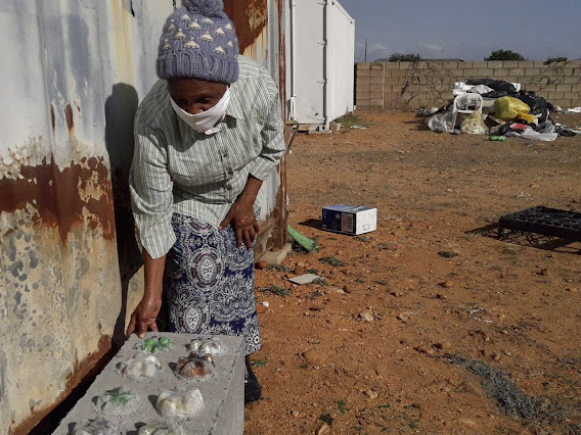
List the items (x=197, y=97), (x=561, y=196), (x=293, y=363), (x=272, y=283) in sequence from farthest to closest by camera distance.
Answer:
(x=561, y=196) → (x=272, y=283) → (x=293, y=363) → (x=197, y=97)

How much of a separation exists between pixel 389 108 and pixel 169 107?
18.5 meters

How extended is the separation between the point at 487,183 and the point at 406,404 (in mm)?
5844

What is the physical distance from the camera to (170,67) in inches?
74.0

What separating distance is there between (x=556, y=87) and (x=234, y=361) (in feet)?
63.3

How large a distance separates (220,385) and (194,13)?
1216mm

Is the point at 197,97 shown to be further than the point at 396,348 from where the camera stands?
No

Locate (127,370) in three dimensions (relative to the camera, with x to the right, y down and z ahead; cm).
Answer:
(-53, 50, 193)

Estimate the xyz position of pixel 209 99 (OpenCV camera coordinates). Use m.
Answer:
(-0.27, -0.39, 1.98)

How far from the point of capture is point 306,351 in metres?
3.14

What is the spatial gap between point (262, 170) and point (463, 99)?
12.6m

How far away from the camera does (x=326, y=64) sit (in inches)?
487

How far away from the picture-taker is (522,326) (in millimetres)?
3497

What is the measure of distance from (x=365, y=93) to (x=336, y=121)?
4.66 meters

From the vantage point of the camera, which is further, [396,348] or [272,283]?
[272,283]

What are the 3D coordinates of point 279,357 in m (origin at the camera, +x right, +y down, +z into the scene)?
(-0.06, 0.74, 3.09)

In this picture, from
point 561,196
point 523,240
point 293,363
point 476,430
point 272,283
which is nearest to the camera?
point 476,430

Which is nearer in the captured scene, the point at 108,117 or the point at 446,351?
the point at 108,117

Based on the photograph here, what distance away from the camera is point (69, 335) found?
208cm

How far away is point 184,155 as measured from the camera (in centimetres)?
215

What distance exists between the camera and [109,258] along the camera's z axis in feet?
7.58

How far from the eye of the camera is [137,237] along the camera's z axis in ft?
7.34

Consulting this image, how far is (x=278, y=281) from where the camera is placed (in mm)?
4200
